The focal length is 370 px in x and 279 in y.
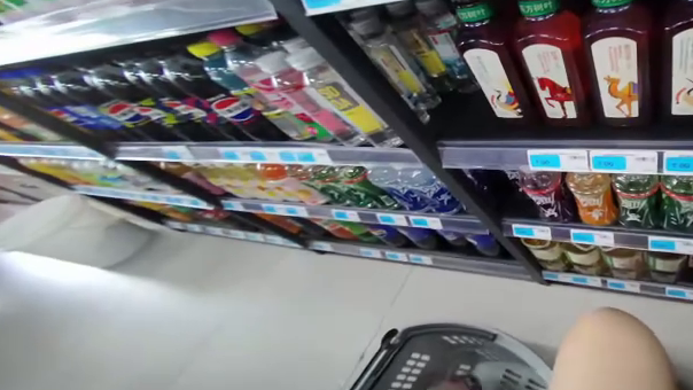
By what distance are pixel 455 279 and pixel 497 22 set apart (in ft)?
3.609

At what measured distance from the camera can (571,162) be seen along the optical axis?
391mm

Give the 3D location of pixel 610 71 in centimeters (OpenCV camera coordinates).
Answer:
(24.8, -16.6, 29.3)

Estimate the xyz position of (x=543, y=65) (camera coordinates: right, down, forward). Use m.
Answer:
(0.191, -0.183, 0.336)

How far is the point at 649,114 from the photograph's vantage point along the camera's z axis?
12.83 inches

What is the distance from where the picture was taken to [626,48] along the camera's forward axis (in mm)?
261

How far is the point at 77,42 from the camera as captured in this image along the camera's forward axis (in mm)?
633

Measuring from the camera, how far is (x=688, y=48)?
22.6 centimetres

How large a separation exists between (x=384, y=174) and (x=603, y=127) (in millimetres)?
429

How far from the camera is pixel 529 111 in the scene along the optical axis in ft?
1.391

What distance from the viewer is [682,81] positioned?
0.843 feet

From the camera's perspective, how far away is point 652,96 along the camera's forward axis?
30.0 centimetres

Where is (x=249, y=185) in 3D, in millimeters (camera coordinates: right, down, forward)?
(-216, -39, 1120)

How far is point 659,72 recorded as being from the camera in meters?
0.269
